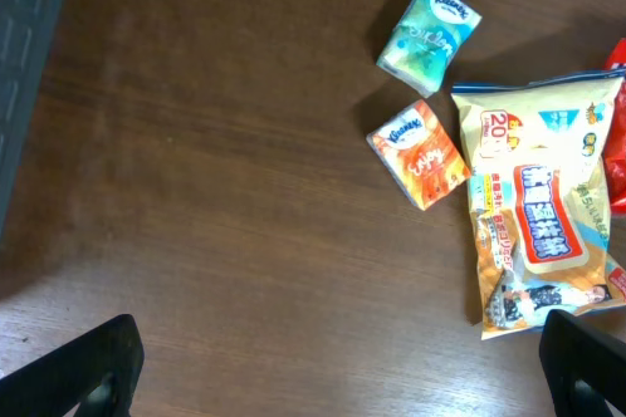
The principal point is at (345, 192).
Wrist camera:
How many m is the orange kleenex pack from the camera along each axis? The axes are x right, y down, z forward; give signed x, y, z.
(0.053, -0.039, 0.322)
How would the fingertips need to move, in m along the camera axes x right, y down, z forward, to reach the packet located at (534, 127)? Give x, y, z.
(0.154, -0.086, 0.232)
